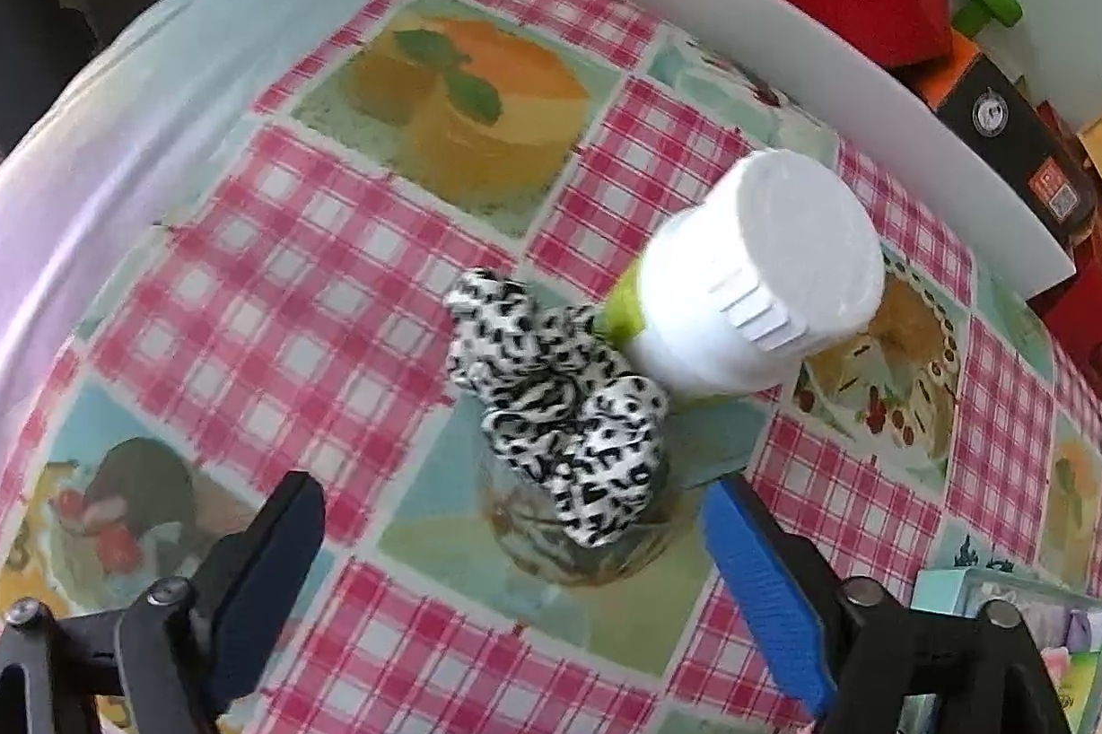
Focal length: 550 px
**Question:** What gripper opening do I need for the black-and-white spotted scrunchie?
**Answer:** approximately 0.048 m

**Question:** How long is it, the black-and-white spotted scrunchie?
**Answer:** approximately 0.083 m

